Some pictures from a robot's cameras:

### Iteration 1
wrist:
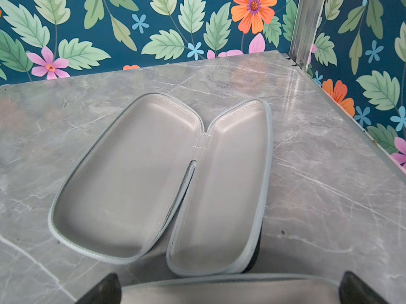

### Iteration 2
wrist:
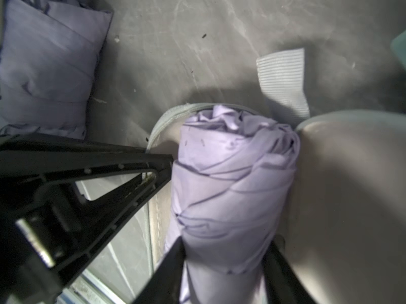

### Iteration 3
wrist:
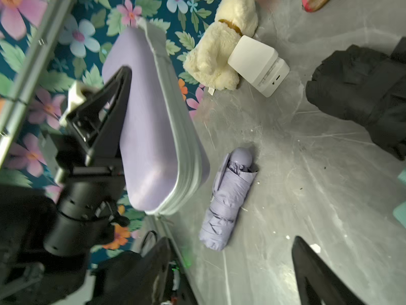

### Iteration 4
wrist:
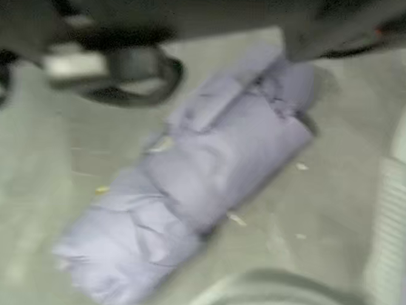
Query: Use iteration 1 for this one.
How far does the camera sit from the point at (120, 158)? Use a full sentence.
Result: Looking through the camera, the point at (120, 158) is about 20.4 cm away.
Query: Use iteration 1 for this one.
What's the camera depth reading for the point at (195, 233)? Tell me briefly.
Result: The point at (195, 233) sits 19.1 cm from the camera.
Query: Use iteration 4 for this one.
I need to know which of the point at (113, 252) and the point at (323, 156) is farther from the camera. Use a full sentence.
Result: Of the point at (113, 252) and the point at (323, 156), the one sitting further away is the point at (323, 156).
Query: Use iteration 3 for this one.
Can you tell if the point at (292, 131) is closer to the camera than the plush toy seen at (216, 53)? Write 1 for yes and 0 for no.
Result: 1
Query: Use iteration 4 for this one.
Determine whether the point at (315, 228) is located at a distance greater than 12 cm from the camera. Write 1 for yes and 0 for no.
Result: 1
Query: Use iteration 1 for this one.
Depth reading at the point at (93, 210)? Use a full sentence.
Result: From the lens, the point at (93, 210) is about 17.5 cm away.
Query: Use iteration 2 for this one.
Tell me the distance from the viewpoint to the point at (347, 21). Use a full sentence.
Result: In camera coordinates, the point at (347, 21) has a depth of 8.0 cm.
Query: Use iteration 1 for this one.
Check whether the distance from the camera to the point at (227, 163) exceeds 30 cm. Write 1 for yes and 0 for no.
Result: 0
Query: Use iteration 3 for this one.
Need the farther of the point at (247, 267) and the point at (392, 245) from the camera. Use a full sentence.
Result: Between the point at (392, 245) and the point at (247, 267), the one that lies farther from the camera is the point at (247, 267).
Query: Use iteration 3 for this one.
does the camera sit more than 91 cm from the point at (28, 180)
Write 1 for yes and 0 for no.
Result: 0
